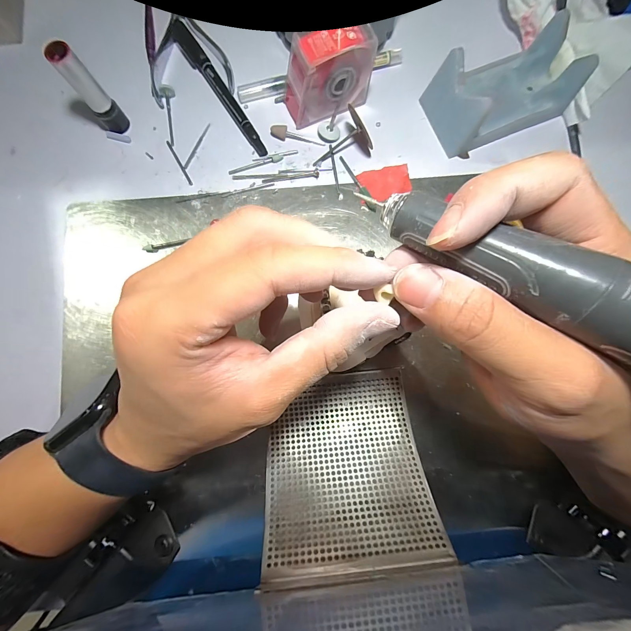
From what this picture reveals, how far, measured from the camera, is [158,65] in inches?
9.62

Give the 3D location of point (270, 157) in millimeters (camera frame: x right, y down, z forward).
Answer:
(-37, -130, 235)

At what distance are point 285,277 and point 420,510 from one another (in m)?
0.159

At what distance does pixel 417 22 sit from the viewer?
25.8 cm

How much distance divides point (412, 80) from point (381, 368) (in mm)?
251

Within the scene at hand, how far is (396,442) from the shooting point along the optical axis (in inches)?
7.52

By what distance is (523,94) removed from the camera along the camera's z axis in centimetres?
23.9

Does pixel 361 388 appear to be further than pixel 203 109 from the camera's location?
No

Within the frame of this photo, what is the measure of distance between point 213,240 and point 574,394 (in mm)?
131

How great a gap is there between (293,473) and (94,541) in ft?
0.374

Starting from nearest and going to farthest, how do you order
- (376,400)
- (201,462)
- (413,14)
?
(376,400), (201,462), (413,14)

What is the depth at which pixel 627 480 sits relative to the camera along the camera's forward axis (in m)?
0.128

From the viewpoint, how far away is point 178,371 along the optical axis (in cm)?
9.6

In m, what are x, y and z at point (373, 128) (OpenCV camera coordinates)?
(0.049, -0.159, 0.243)

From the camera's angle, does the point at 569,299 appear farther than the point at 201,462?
No

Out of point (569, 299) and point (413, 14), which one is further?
point (413, 14)

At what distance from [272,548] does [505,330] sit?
0.159 m

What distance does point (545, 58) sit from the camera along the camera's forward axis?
23.4 cm

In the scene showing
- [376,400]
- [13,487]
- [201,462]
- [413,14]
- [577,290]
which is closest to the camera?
[577,290]

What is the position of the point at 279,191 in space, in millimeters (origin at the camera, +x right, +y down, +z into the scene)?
(-29, -101, 234)

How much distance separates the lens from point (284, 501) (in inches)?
6.79

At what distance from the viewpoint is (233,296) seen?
9.2cm

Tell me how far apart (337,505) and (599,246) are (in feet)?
0.574
